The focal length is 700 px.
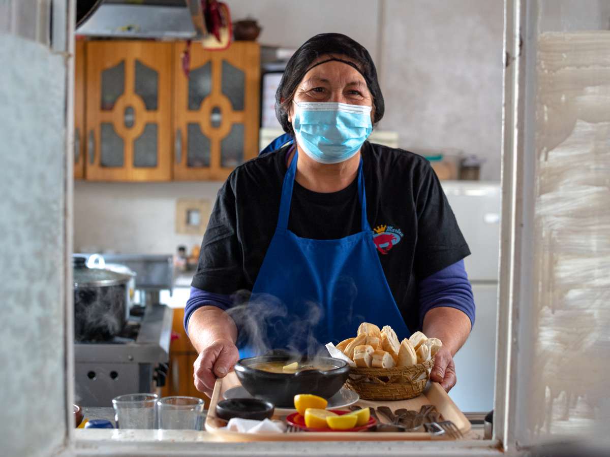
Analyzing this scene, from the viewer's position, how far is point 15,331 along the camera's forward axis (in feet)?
2.48

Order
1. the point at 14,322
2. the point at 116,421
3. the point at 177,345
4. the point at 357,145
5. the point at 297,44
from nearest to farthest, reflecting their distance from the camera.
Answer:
the point at 14,322, the point at 116,421, the point at 357,145, the point at 177,345, the point at 297,44

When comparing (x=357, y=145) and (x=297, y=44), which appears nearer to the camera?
(x=357, y=145)

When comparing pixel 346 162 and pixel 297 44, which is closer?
pixel 346 162

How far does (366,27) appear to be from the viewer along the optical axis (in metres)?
4.60

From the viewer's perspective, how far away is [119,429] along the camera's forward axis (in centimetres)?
101

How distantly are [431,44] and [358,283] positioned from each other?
131 inches

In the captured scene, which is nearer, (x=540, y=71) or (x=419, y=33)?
(x=540, y=71)

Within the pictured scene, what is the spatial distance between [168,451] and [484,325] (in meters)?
3.44

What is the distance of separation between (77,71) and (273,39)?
1.25m

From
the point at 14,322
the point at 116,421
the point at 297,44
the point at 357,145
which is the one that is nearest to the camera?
the point at 14,322

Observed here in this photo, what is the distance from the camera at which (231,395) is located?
1211 mm

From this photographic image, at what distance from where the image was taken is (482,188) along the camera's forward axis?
403 centimetres

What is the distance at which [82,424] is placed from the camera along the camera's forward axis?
1.37 m

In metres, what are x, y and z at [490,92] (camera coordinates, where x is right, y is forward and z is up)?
(1.24, 4.69, 0.91)

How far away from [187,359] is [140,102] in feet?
5.19

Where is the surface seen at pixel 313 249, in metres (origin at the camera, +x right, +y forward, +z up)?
(0.02, 1.68, -0.05)

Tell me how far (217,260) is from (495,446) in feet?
3.05

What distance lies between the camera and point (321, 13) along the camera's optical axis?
459 centimetres

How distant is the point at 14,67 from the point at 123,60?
11.9ft

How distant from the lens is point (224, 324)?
1.59m

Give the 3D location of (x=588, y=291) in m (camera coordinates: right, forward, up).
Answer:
(0.35, 0.88, -0.08)

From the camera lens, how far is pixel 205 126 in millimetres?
4250
